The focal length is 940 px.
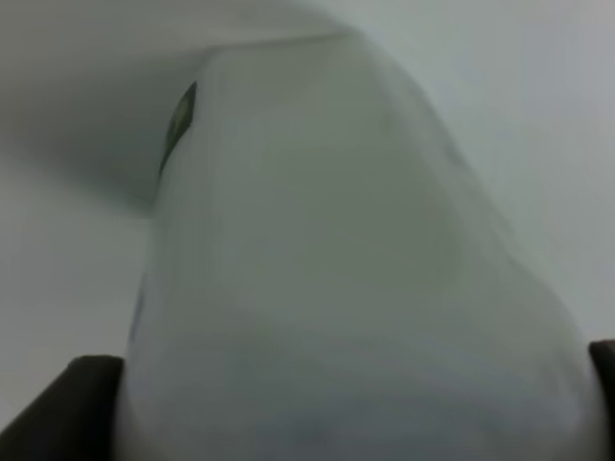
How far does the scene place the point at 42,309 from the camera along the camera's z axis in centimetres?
20.7

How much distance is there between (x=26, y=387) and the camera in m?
0.21

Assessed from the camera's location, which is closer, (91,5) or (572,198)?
(91,5)

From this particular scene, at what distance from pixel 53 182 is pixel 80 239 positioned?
14 millimetres

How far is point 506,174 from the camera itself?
0.20 meters

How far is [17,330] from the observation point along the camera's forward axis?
20.9cm

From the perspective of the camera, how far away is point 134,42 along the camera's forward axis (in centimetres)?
18.3

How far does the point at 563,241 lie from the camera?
0.21m

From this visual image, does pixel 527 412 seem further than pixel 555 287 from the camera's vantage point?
No

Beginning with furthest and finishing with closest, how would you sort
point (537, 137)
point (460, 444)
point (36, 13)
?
point (537, 137) → point (36, 13) → point (460, 444)

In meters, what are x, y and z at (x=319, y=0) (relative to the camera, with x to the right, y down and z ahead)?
(0.002, -0.045, 0.184)

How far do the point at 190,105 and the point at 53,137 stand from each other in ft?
0.10

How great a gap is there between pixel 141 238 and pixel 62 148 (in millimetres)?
25

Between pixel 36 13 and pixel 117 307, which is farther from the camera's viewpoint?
pixel 117 307

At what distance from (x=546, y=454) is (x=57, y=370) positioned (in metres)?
0.15

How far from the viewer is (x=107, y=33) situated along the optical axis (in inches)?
7.17

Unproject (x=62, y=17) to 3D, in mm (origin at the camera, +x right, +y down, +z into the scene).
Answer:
(-47, -41, 180)

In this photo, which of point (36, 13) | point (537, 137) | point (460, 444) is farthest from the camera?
point (537, 137)

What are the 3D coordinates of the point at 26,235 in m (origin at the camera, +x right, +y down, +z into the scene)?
(-0.059, 0.001, 0.199)

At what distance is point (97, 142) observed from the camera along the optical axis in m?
0.19

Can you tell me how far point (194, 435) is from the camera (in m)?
0.08

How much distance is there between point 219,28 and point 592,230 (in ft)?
0.31
